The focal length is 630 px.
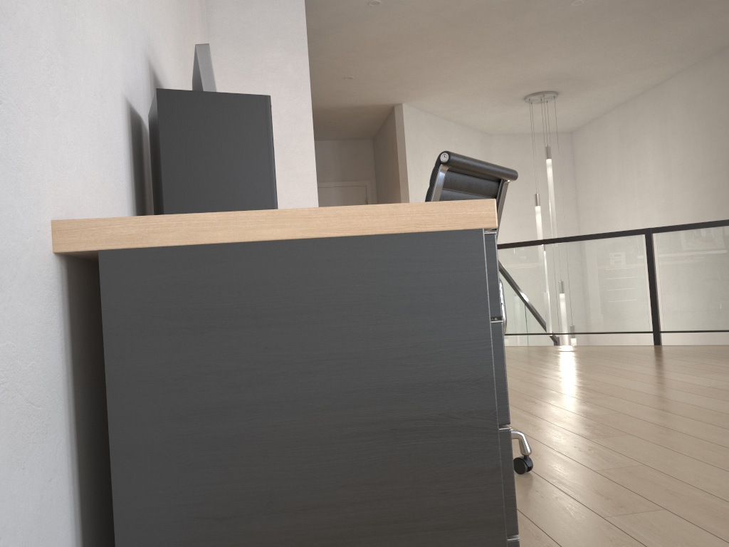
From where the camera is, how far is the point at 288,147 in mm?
3871

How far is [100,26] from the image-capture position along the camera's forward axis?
1.14 meters

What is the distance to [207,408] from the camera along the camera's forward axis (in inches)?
32.5

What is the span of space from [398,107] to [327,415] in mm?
6595

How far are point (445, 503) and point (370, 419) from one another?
16 cm

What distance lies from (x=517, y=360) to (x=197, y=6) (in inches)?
135

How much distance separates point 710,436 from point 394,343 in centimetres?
202

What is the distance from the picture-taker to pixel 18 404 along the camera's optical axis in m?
0.67

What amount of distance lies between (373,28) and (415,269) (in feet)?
14.9

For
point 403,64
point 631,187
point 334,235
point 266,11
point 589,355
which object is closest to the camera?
point 334,235

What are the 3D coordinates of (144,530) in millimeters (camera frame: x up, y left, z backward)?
(-329, 282, -809)

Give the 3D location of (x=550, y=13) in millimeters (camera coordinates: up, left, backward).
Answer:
(2036, -1461, -4953)

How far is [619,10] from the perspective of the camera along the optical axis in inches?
196

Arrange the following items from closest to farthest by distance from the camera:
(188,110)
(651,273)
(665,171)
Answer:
1. (188,110)
2. (651,273)
3. (665,171)

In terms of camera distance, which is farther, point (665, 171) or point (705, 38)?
point (665, 171)

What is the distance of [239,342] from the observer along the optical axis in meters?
0.84

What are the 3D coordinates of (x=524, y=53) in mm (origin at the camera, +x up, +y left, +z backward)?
(2012, -1464, -5784)

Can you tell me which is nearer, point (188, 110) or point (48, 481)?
point (48, 481)

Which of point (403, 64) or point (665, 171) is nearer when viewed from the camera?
point (403, 64)

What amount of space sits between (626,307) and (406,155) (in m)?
2.88

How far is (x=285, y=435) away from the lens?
2.76 ft

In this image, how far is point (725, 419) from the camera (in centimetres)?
260

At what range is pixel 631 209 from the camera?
7.72 meters
